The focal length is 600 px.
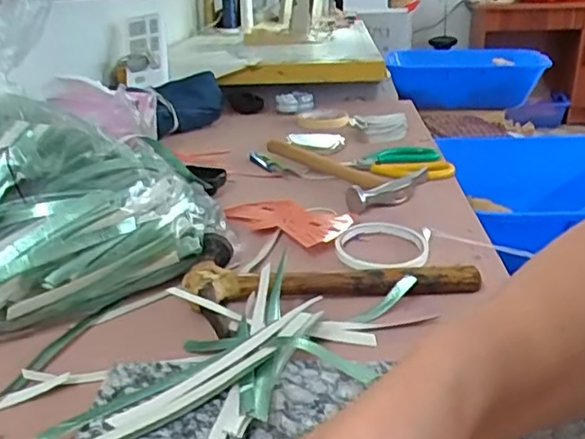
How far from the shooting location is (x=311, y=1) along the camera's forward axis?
63.76 inches

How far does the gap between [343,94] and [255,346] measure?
3.106 feet

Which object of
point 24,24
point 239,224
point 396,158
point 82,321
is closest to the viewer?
point 82,321

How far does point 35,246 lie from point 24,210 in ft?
0.105

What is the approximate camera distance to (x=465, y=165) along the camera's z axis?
4.732 feet

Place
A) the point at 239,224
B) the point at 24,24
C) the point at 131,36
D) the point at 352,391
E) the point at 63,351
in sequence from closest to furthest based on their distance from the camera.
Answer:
the point at 352,391 → the point at 63,351 → the point at 24,24 → the point at 239,224 → the point at 131,36

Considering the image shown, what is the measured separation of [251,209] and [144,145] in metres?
0.184

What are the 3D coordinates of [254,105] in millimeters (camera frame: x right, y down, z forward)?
(-78, -233, 1211)

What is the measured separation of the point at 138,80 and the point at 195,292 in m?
0.790

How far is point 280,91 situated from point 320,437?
998mm

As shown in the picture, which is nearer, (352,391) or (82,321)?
(352,391)

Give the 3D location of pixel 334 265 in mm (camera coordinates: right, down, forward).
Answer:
(41, 45, 579)

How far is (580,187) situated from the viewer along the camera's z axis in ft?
4.869

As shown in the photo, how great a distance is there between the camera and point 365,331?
0.441 m

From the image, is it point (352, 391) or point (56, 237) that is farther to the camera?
point (56, 237)

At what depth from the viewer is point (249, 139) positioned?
996 mm

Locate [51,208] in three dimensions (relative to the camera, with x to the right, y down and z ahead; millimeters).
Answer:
(-178, -8, 439)

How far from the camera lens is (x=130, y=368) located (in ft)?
1.249

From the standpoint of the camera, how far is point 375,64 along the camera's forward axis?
113.8cm

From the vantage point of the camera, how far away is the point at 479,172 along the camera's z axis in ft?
4.710

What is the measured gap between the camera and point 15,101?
0.499 meters

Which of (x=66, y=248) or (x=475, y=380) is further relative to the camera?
(x=66, y=248)

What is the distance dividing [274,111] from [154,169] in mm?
664
